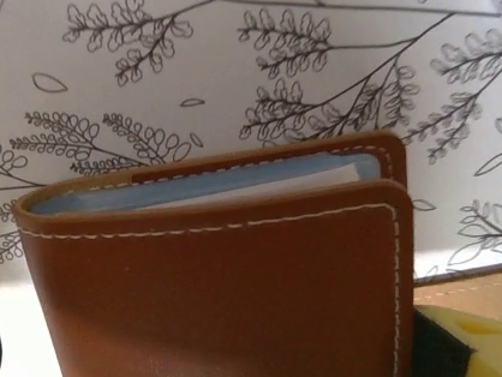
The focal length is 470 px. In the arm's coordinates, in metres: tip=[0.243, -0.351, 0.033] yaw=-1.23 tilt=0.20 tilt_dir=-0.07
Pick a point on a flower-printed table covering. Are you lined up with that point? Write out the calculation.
Flower-printed table covering: at (11, 31)
Spot straight below the gripper: (194, 329)
Gap right in the image ~ -0.034 m
Gap up in the image ~ 0.058 m
Image right, in the arm's axes = (cos(yaw), sin(yaw)) = (cos(-1.23), sin(-1.23)) = (0.334, -0.942)
Image up, in the arm's axes = (-sin(yaw), cos(yaw)) = (0.942, 0.334)
Move = gap right * image right + gap up * image up = -0.034 * (0.334, -0.942) + 0.058 * (0.942, 0.334) = (0.043, 0.051) m
New position = tip + move = (0.243, -0.351) + (0.043, 0.051) = (0.286, -0.300) m
Distance to move = sqrt(0.043**2 + 0.051**2) = 0.067 m
Lined up (within 0.02 m)? 0.067 >= 0.02, so no
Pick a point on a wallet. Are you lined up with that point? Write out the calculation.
Wallet: at (225, 295)
Spot straight below the gripper: (194, 329)
Gap right in the image ~ 0.004 m
Gap up in the image ~ 0.015 m
Image right, in the arm's axes = (cos(yaw), sin(yaw)) = (cos(-1.23), sin(-1.23)) = (0.334, -0.942)
Image up, in the arm's axes = (-sin(yaw), cos(yaw)) = (0.942, 0.334)
Move = gap right * image right + gap up * image up = 0.004 * (0.334, -0.942) + 0.015 * (0.942, 0.334) = (0.015, 0.001) m
New position = tip + move = (0.243, -0.351) + (0.015, 0.001) = (0.258, -0.350) m
Distance to move = sqrt(0.015**2 + 0.001**2) = 0.015 m
Lined up (within 0.02 m)? 0.015 < 0.02, so yes
